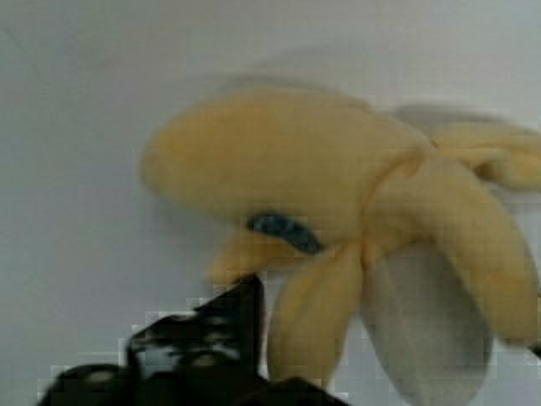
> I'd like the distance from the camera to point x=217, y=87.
0.17 m
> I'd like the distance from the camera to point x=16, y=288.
0.17 m
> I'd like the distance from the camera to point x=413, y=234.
0.15 m
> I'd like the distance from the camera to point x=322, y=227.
0.15 m
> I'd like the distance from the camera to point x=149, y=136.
0.17 m
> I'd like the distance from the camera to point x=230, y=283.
0.17 m
